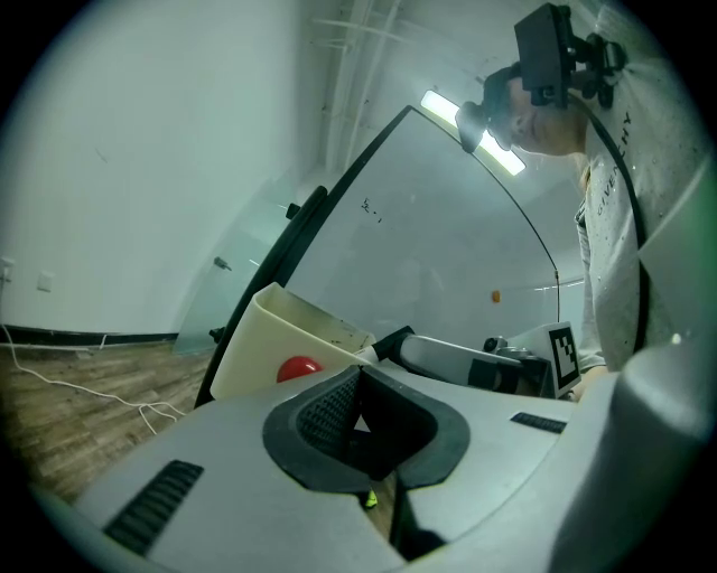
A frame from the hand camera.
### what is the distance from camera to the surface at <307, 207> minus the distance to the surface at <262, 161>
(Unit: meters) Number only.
-1.278

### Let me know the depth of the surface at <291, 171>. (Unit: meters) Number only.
2.114

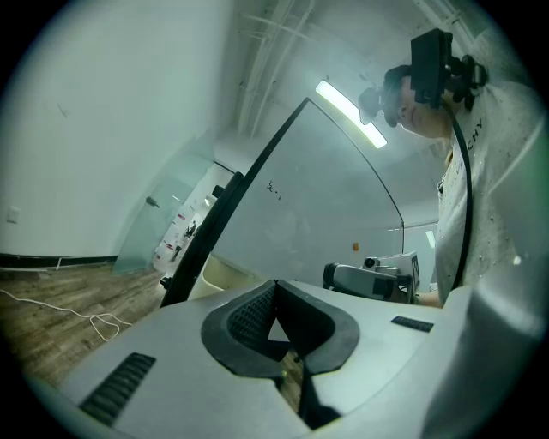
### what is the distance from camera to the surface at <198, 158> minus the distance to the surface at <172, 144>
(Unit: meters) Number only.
0.690

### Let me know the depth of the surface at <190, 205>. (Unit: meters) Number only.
2.413

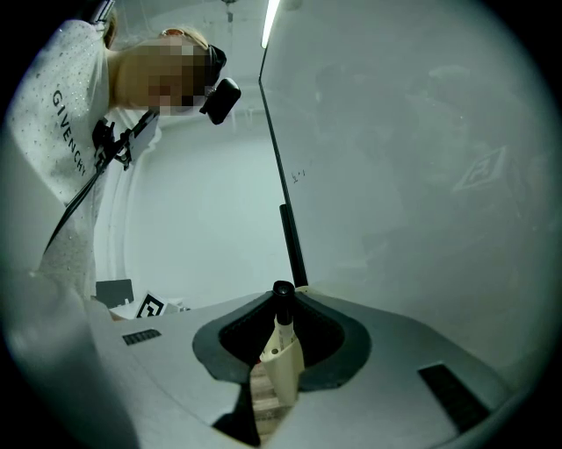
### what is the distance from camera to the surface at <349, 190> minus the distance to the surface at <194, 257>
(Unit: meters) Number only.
-1.251

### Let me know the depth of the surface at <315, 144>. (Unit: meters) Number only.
0.154

